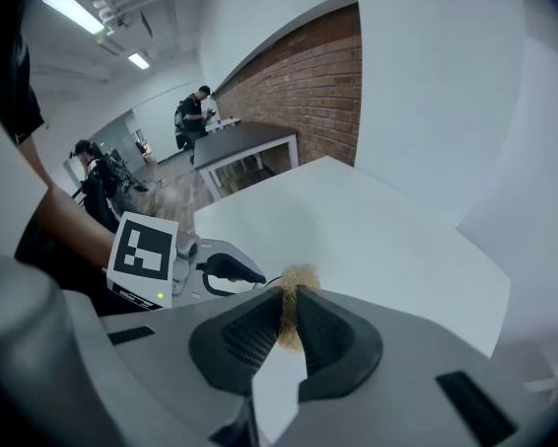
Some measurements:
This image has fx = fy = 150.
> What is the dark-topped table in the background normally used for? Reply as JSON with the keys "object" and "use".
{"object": "table", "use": "holding things or working on"}
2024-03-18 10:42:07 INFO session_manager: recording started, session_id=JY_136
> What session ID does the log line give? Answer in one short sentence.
The session ID is JY_136.
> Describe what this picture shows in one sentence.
A gripper with black fingers holds a fuzzy tan object near a white tabletop, with another gripper carrying a black-and-white marker to the left and people in the room behind.
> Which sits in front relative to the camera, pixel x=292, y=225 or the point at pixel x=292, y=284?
the point at pixel x=292, y=284
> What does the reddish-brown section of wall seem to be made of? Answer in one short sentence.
It seems to be made of brick.
